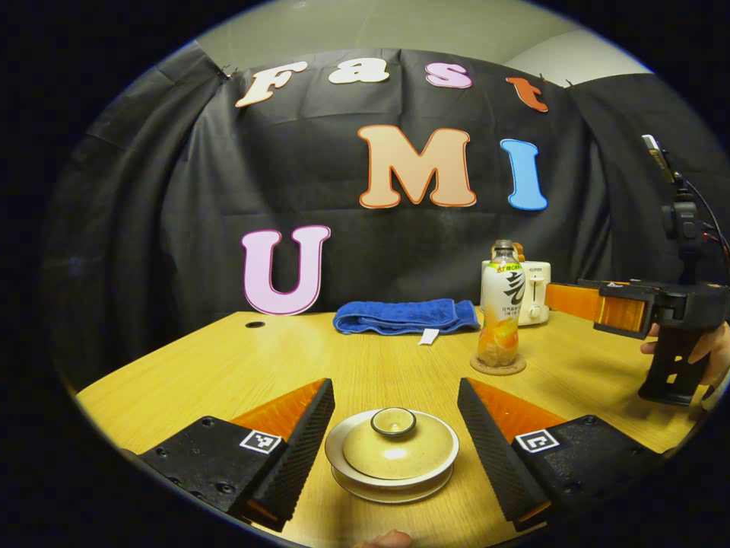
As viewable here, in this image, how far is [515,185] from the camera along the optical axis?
23.47 inches

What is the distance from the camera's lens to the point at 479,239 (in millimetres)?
647

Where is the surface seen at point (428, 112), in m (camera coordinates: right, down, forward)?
(0.187, -0.608, 0.618)

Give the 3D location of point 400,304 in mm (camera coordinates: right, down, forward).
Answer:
(92, 90, 628)

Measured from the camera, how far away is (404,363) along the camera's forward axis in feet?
1.14

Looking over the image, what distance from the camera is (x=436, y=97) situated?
607 millimetres

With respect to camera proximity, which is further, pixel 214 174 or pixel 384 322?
pixel 214 174

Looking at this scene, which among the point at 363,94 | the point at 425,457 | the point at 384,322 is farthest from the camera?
the point at 363,94

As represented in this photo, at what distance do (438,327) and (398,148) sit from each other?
0.58m

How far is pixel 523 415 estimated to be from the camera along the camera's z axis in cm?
7.9

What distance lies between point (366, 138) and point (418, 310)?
0.58 m

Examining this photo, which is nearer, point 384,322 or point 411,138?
point 384,322

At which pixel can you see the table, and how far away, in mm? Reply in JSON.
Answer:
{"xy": [230, 373], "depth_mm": 299}

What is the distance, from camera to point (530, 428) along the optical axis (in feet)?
0.22

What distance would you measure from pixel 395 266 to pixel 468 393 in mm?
574

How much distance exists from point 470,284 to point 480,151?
0.48m

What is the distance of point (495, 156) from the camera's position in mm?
601

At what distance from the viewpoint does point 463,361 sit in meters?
0.33
